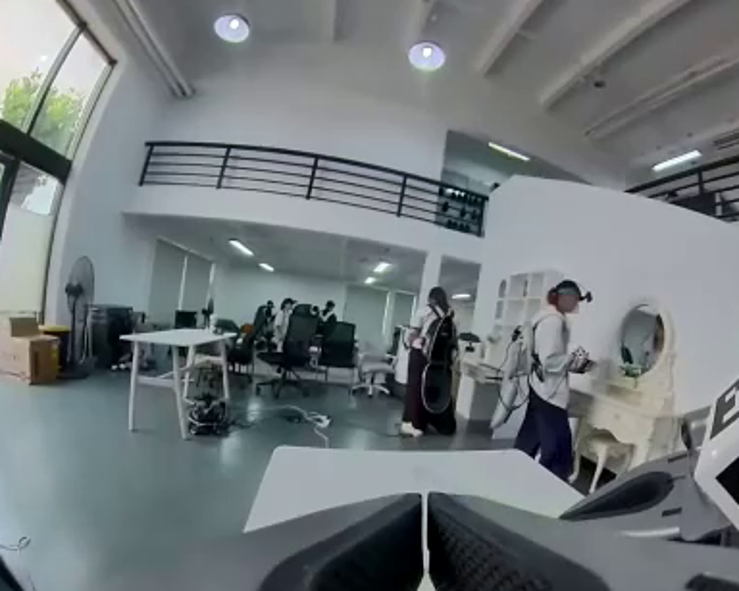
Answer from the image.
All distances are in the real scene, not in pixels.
Say how far pixel (643, 114) is from pixel (676, 339). Roughly is fine. Say it as you would aloud. Answer: Six hundred seventy centimetres.
So how far is pixel (274, 359) from pixel (537, 195)? Roughly is fine. Say it as you would aloud. Answer: Four hundred eighty-nine centimetres.
dist pixel (582, 326) to pixel (530, 205)? Roughly is fine. Say it as you would aloud. Answer: Two hundred fifty-one centimetres.
Which is the more distant of pixel (351, 308) and pixel (530, 205)? Answer: Pixel (351, 308).
Camera distance of pixel (582, 326)? Roughly is fine. Say it as you would aloud. Answer: Two hundred eighty-nine centimetres.
Give me the range from the camera to pixel (643, 114). Roughly is fine. Say it as you would aloud. Answer: Four hundred sixty-six centimetres.
